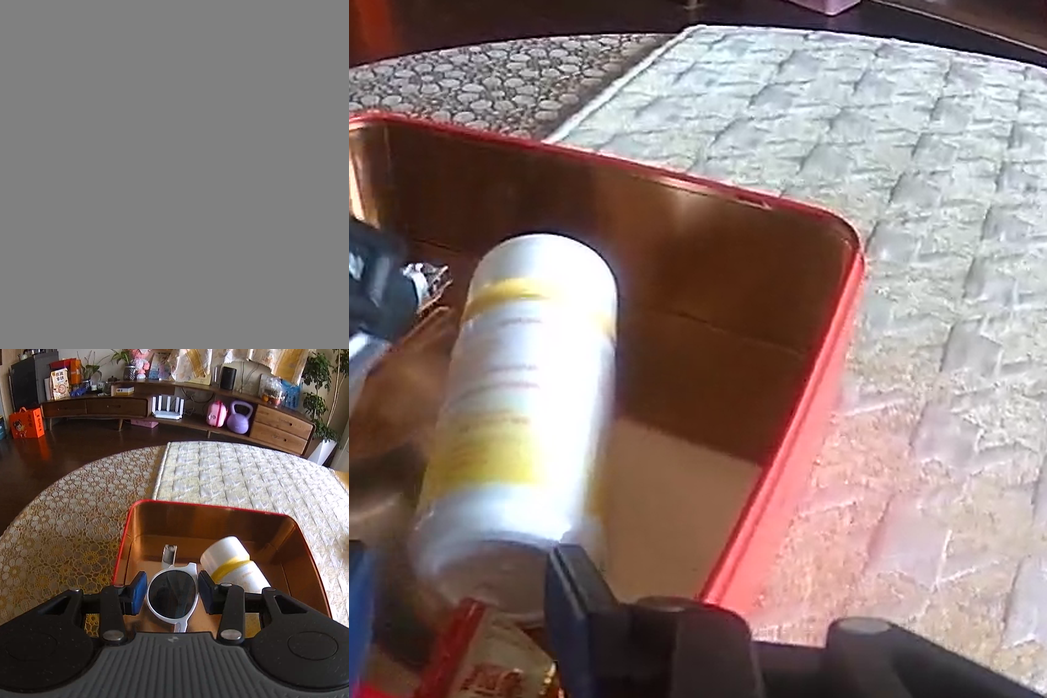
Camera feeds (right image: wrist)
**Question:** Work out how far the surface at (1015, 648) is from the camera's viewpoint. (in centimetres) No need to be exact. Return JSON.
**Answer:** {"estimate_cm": 23}

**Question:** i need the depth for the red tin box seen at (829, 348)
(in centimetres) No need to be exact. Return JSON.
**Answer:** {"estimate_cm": 22}

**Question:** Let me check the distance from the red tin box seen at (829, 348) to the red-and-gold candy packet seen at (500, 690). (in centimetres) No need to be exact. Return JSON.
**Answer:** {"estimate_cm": 11}

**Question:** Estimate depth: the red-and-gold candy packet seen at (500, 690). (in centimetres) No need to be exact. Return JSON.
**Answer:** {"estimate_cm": 19}

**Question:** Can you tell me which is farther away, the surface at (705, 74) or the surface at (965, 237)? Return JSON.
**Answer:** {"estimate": "surface at (705, 74)"}

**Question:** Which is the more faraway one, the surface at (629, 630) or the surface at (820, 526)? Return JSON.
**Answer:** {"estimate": "surface at (820, 526)"}

